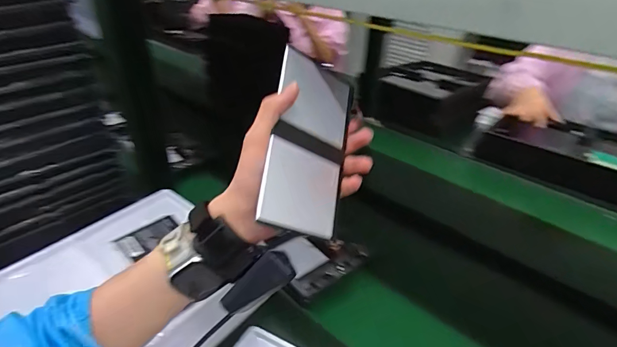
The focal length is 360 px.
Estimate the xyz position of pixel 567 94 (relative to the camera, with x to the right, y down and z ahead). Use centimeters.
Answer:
(77.7, -23.5, 108.1)

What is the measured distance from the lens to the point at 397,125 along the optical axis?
1.123 m

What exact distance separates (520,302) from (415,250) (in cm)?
20.2

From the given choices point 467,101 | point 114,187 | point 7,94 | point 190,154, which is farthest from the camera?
point 467,101

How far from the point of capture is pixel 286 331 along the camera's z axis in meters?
0.502

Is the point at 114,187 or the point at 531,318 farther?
the point at 114,187

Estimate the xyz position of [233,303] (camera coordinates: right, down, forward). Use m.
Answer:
(-0.067, 0.117, 0.321)

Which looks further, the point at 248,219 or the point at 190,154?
the point at 190,154

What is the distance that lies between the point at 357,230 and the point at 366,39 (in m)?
0.619

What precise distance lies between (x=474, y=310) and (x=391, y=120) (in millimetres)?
628

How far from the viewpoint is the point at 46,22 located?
543 millimetres

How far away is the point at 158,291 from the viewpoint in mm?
314

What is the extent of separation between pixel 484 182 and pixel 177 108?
1.035 meters

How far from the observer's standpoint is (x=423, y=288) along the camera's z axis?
691 millimetres

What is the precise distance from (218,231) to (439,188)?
685 millimetres

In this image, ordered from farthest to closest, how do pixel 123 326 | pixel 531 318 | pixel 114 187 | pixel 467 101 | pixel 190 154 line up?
1. pixel 467 101
2. pixel 190 154
3. pixel 114 187
4. pixel 531 318
5. pixel 123 326

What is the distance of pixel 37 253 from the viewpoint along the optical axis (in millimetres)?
505

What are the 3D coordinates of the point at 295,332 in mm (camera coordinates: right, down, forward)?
(-18, 224, 503)

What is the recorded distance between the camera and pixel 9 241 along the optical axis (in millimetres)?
619

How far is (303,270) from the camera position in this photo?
575 millimetres

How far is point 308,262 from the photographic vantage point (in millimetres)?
589

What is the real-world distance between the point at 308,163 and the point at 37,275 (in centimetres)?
43.5

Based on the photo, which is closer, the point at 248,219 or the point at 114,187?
the point at 248,219
